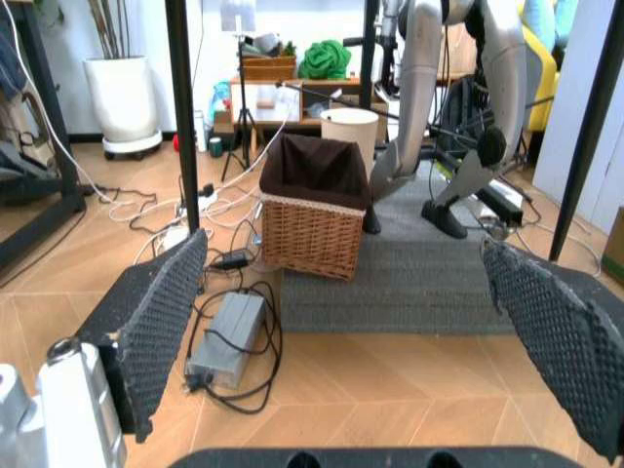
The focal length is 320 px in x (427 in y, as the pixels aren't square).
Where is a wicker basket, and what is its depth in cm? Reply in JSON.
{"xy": [308, 236], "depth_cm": 93.7}
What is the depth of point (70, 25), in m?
2.283
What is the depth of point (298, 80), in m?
2.183
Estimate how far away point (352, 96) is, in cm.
212.9
